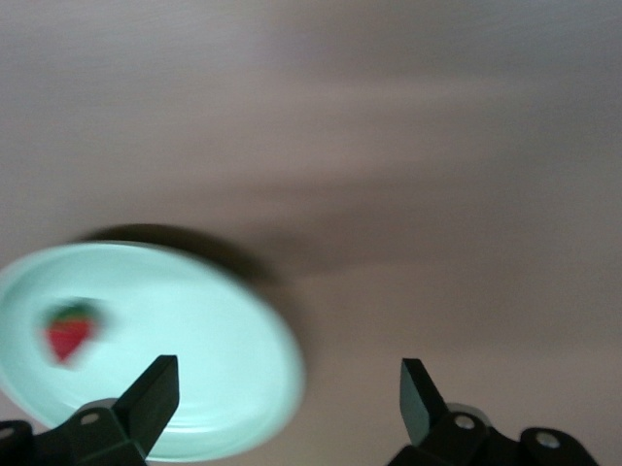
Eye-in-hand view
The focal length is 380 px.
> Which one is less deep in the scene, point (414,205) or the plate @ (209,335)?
point (414,205)
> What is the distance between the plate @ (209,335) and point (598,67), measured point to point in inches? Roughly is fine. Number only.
10
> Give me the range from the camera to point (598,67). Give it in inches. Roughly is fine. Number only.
7
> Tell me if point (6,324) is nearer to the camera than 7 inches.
No
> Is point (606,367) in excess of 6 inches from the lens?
Yes
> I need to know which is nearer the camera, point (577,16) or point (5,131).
point (577,16)
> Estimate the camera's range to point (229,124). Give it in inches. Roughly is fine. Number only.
8
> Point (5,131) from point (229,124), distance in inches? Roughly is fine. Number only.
5
